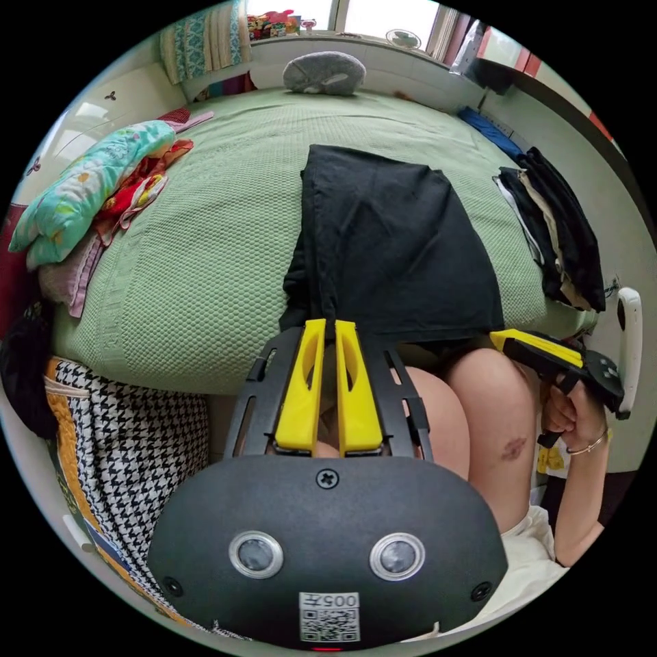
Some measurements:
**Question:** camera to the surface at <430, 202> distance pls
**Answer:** 24.8 centimetres

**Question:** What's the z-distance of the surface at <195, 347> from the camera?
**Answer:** 20.5 centimetres

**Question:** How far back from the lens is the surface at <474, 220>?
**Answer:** 27.8 centimetres

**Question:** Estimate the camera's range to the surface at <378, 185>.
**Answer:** 24.2 centimetres

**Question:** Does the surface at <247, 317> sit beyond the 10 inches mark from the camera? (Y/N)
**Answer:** N

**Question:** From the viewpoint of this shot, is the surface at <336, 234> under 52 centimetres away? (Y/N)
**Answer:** Y

